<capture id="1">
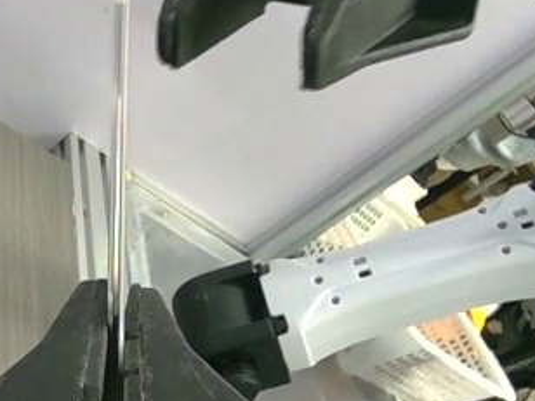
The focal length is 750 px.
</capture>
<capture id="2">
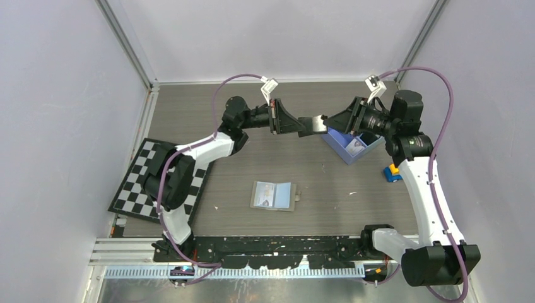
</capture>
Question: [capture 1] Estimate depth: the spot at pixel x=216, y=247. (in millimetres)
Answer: 865mm.

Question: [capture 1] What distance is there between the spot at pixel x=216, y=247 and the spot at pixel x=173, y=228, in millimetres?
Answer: 73mm.

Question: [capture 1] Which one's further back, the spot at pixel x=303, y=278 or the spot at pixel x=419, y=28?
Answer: The spot at pixel x=303, y=278.

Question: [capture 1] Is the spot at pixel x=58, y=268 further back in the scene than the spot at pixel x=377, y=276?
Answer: Yep.

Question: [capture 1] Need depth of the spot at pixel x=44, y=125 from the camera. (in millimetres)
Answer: 725mm.

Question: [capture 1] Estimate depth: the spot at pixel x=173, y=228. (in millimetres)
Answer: 811mm.

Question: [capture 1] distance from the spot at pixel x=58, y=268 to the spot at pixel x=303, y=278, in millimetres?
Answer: 221mm.

